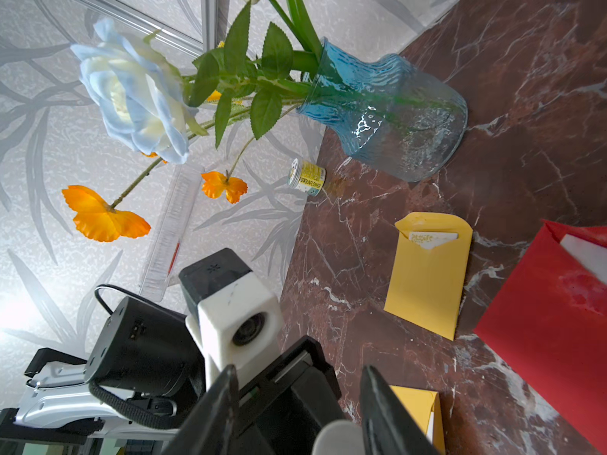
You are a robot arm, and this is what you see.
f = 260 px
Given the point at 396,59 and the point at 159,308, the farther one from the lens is the point at 396,59.
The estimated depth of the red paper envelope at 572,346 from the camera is 18.7 cm.
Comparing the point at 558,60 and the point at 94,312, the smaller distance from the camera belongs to the point at 558,60.
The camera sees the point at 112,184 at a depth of 69.5 cm.
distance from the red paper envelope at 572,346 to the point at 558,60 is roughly 24.0 cm
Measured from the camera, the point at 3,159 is 62.3 cm away.
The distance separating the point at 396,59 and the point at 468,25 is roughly 16.4 cm.
